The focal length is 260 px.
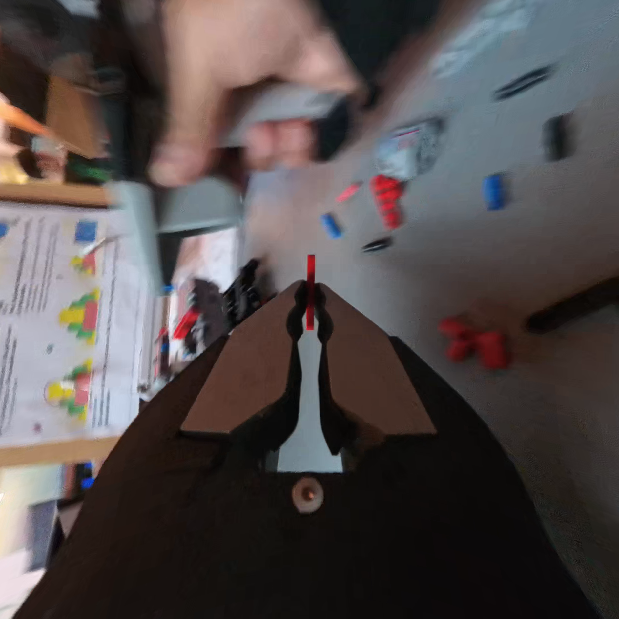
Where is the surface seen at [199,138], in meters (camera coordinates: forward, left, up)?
(0.128, 0.053, 0.083)

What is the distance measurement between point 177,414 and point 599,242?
14.8 centimetres

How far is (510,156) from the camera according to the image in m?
0.116

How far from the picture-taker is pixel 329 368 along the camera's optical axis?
3.24 inches

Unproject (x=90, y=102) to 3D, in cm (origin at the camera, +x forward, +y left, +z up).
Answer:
(148.2, 121.8, 115.1)

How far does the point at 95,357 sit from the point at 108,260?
122 millimetres

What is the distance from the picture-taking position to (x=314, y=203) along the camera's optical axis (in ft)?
0.719

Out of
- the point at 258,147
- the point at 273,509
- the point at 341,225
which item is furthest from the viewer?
the point at 341,225

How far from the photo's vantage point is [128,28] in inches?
4.48

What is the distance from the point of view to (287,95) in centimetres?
13.2

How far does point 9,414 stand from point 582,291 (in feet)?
1.603

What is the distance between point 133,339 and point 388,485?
0.362 m

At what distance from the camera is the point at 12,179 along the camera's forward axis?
3.983m

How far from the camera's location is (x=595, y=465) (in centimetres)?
8.9

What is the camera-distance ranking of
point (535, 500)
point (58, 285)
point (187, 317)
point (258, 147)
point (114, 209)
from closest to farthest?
point (535, 500) → point (258, 147) → point (187, 317) → point (58, 285) → point (114, 209)

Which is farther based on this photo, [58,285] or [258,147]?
[58,285]

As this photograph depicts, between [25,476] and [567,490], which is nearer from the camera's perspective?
[567,490]

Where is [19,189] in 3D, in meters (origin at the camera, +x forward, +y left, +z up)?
(0.341, 0.371, 0.154)

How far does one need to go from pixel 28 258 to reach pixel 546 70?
495mm

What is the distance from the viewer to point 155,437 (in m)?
0.063

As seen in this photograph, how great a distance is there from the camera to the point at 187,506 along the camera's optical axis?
48 millimetres

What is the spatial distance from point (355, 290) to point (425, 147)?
0.087m

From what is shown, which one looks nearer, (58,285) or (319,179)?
(319,179)
